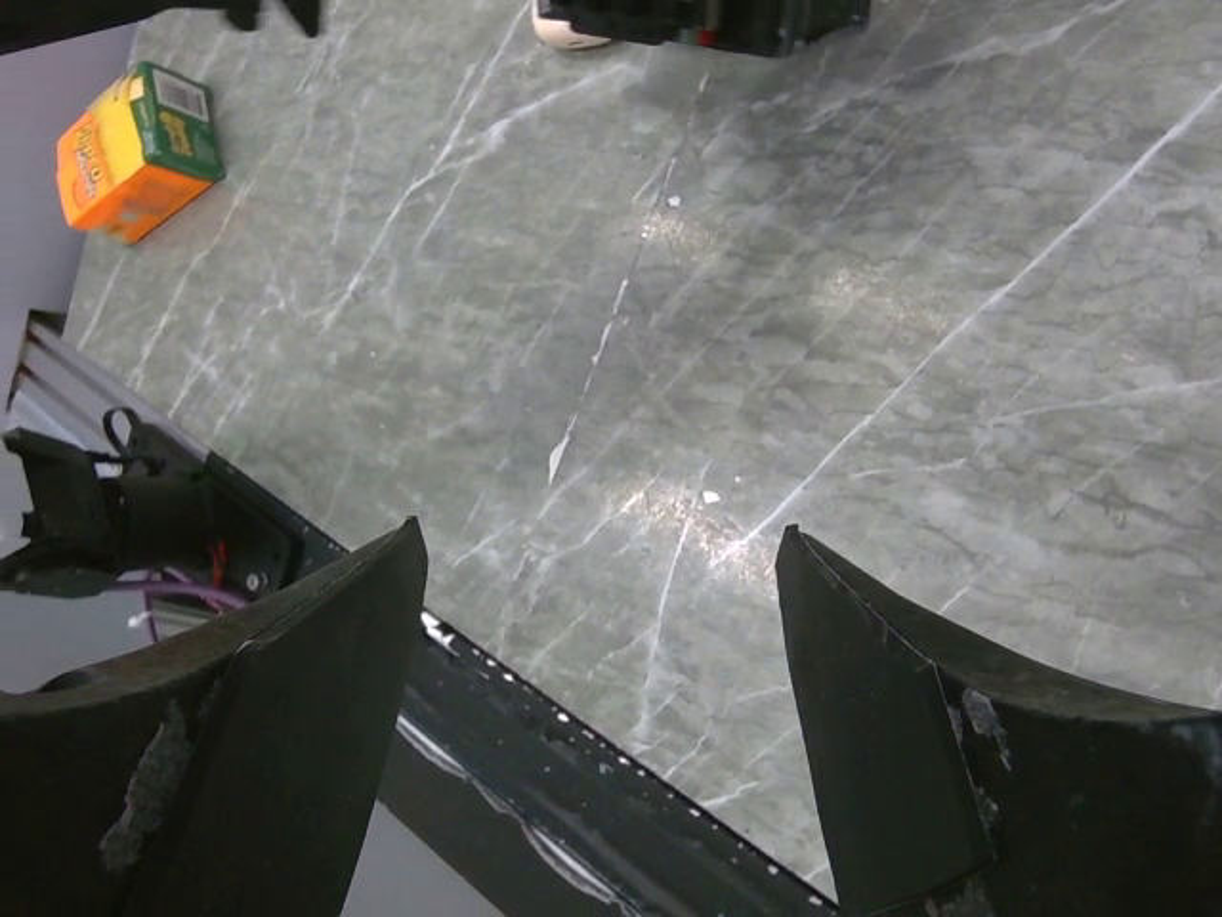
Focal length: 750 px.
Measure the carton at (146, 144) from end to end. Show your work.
Actual span ≈ 13.5 cm
Endpoints: (63, 206), (211, 97)
Span in the image = √((211 − 63)² + (206 − 97)²) = 184 px
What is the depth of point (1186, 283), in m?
0.264
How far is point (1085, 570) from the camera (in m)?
0.277
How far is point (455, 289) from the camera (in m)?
0.424
